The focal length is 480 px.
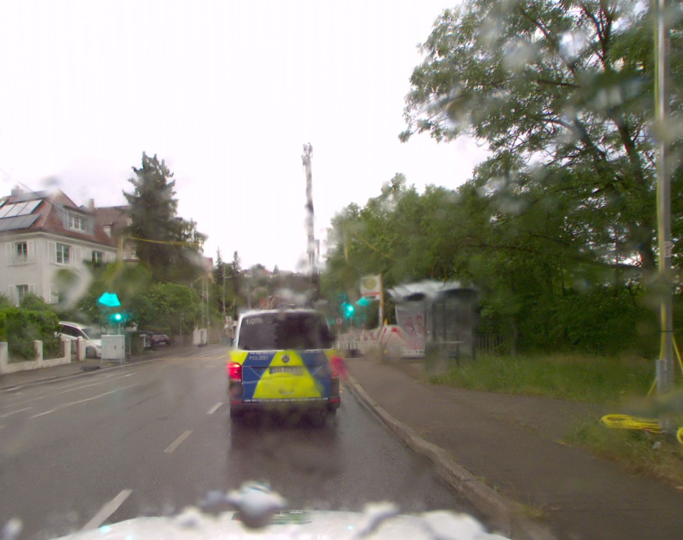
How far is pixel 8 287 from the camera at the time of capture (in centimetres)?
3125

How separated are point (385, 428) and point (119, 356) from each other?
1707 cm

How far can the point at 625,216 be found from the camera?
11.3m

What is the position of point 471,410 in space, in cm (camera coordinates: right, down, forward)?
(214, 240, 851)

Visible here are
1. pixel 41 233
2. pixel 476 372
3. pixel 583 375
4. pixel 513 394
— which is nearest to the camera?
pixel 513 394

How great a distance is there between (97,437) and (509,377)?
8.81 m

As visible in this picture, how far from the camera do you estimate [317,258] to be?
5803cm

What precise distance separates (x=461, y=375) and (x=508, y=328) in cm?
1129

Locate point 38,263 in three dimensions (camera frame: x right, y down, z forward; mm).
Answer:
(-21226, -564, 30977)

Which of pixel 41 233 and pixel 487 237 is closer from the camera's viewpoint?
pixel 487 237

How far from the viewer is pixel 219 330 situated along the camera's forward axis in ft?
193

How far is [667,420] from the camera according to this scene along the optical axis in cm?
509

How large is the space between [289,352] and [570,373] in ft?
22.9

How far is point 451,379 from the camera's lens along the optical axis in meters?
12.1

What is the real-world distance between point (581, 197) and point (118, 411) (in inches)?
481

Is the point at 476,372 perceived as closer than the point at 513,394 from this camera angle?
No

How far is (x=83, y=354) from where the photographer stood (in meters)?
21.2

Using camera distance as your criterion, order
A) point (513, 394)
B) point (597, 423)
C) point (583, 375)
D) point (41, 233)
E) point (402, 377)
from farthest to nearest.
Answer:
point (41, 233)
point (402, 377)
point (583, 375)
point (513, 394)
point (597, 423)

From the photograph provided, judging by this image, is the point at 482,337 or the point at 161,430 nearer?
the point at 161,430

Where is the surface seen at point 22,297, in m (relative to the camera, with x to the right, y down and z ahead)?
(-20.46, 1.65, 28.04)

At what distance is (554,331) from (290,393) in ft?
41.0

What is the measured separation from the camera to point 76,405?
9.14 m

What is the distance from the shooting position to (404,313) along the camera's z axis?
19005mm
